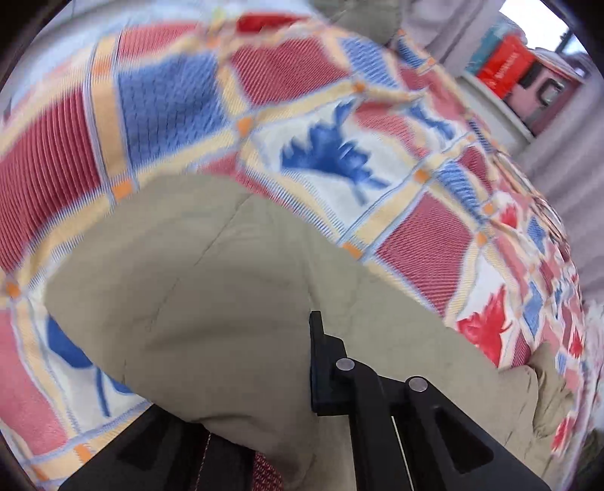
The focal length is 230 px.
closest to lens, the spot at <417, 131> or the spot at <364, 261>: spot at <364, 261>
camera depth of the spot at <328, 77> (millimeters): 200
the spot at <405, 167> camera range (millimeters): 238
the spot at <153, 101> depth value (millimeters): 124
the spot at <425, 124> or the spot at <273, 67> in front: spot at <273, 67>
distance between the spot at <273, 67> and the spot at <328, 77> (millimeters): 64
